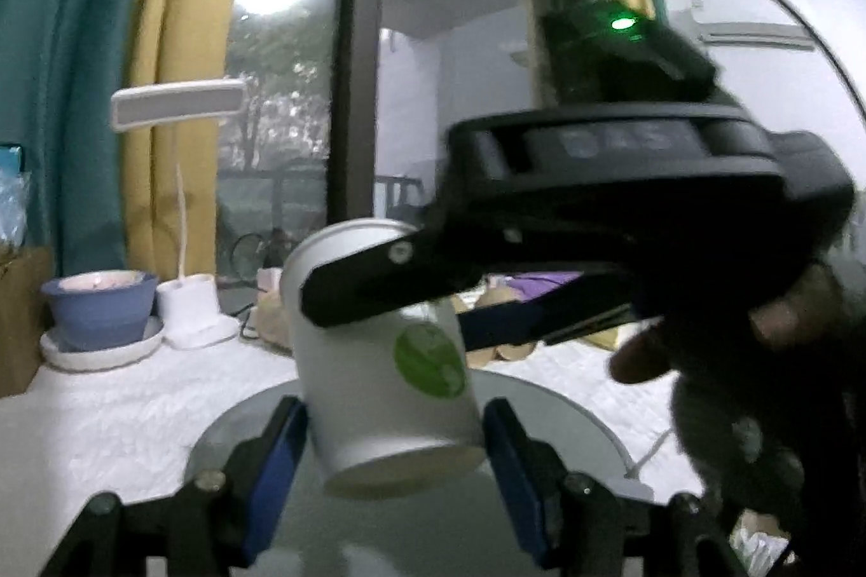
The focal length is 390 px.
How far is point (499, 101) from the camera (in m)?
0.98
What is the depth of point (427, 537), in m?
0.18
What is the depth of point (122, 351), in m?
0.36
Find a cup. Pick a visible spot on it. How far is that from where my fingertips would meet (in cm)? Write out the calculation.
Where the fingertips would meet: pixel (391, 412), depth ≈ 13.1 cm
Cup: pixel (395, 424), depth ≈ 9.9 cm
Ahead = object depth - fingertip depth = 9.9 - 13.1 = -3.2 cm
Right of the fingertips ≈ 0.1 cm
Down from the fingertips ≈ -0.5 cm
Straight-line distance = √(ahead² + right² + down²) = √((-3.2)² + 0.1² + (-0.5)²) = 3.2 cm
